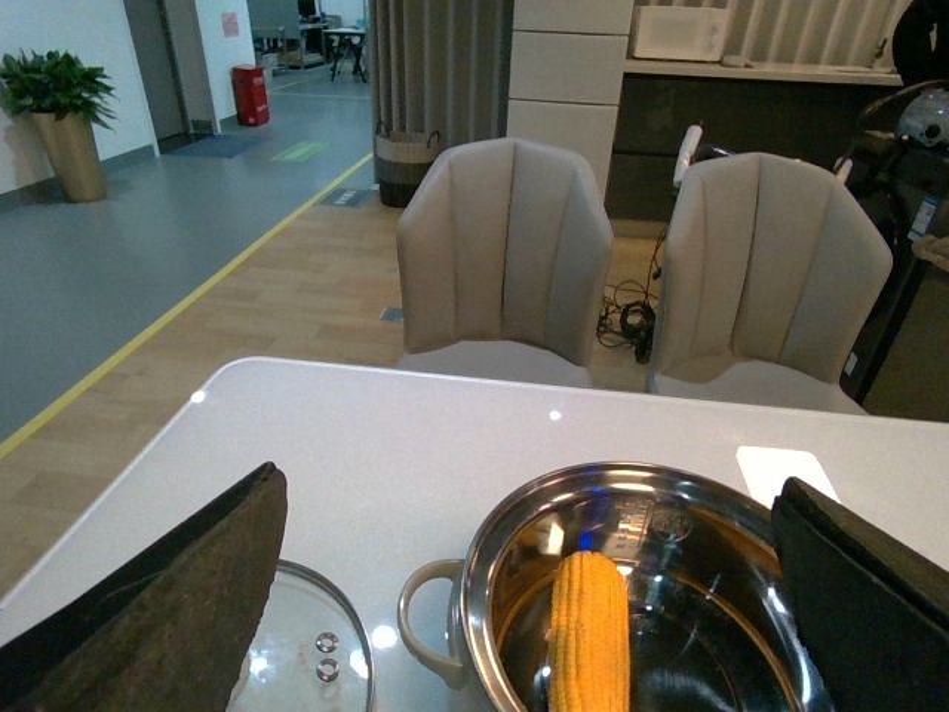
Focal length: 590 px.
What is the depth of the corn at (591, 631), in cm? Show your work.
Physical span ≈ 5.0 cm
Endpoints: (547, 631), (629, 631)
Span in pixels = 629 - 547 = 82 px
Distance from the camera = focal length · physical span / span in pixels = 590 · 5.0 / 82 = 36.0 cm
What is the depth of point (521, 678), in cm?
39.3
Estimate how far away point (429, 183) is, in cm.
133.1
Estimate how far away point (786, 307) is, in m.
1.317
